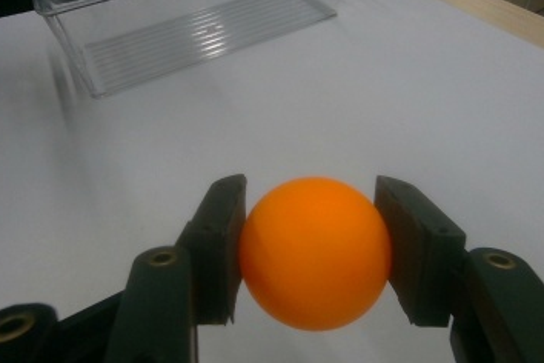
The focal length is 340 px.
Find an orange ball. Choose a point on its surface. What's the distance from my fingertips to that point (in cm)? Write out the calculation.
Where the fingertips would meet: pixel (305, 197), depth ~ 11.2 cm
Orange ball: pixel (314, 242), depth ~ 7.2 cm
Forward = object depth - fingertip depth = 7.2 - 11.2 = -4.0 cm
Right of the fingertips ~ -0.1 cm
Down from the fingertips ~ 0.7 cm
Total distance = sqrt(forward**2 + right**2 + down**2) = sqrt((-4.0)**2 + (-0.1)**2 + 0.7**2) = 4.1 cm
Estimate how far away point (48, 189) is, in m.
0.223
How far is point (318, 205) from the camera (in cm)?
7.7
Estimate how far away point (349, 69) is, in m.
0.292
